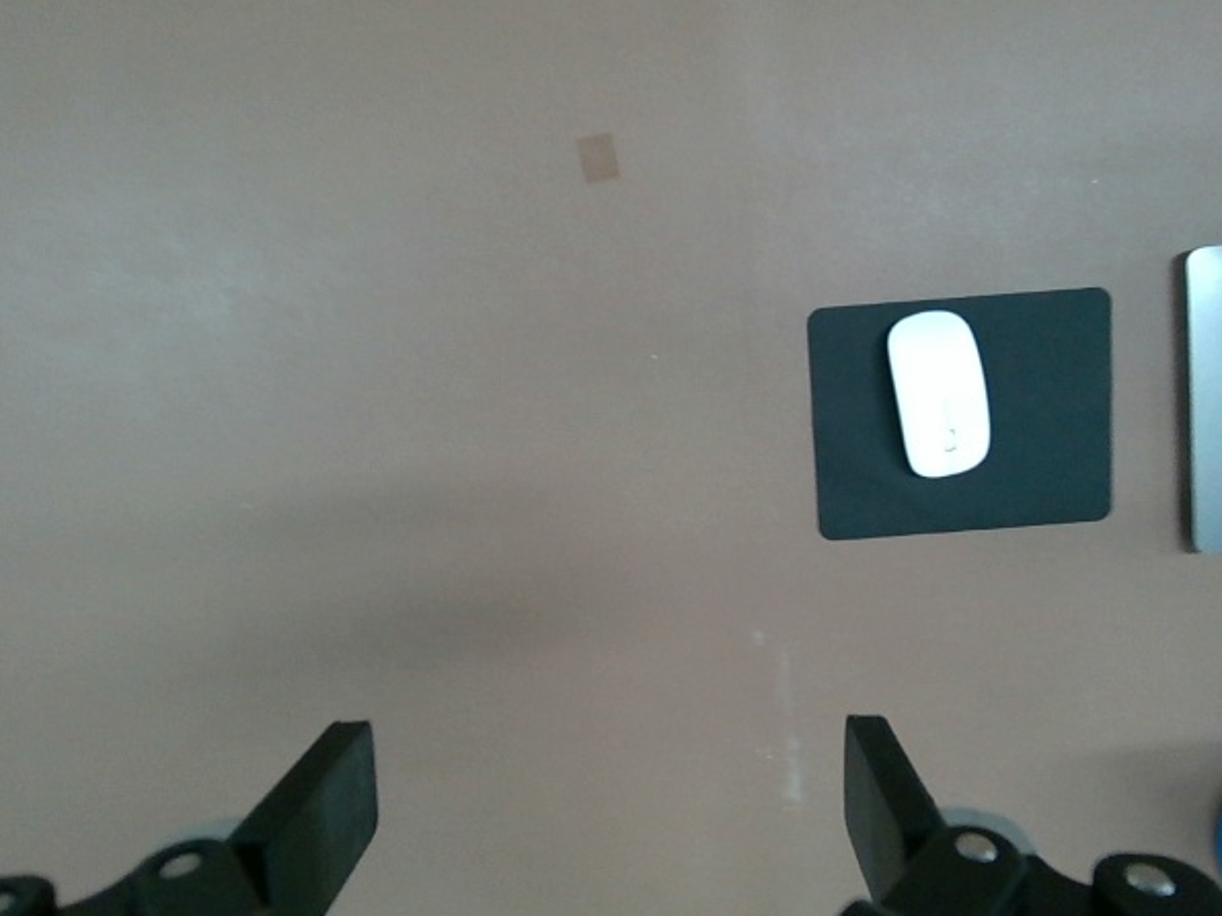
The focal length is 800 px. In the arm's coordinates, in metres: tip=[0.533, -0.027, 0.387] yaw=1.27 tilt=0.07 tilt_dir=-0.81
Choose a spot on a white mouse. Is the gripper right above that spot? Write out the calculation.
White mouse: at (939, 395)
Going straight down, the gripper lands at: (667, 439)
Offset right in the image ≈ 0.182 m
Offset up in the image ≈ 0.029 m
Image right, in the arm's axes = (cos(yaw), sin(yaw)) = (cos(1.27), sin(1.27)) = (0.296, 0.955)
Image up, in the arm's axes = (-sin(yaw), cos(yaw)) = (-0.955, 0.296)
Move = offset right × image right + offset up × image up = 0.182 × (0.296, 0.955) + 0.029 × (-0.955, 0.296) = (0.026, 0.182) m
Target = tip + move = (0.533, -0.027) + (0.026, 0.182) = (0.559, 0.155) m
Length of the move = √(0.026² + 0.182²) = 0.184 m
Lined up (within 0.02 m)? 0.184 ≥ 0.02, so no
